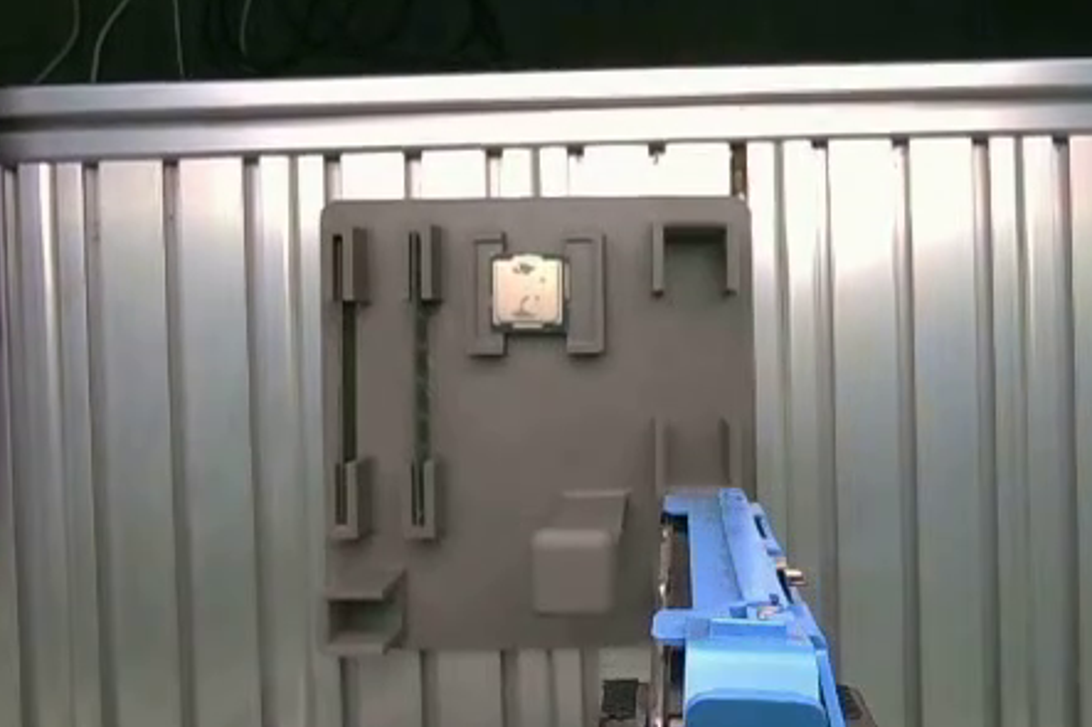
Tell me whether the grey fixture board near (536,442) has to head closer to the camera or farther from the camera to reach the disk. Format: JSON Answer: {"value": "closer"}
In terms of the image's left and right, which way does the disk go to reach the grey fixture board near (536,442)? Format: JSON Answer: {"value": "left"}
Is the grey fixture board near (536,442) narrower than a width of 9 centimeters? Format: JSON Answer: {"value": false}
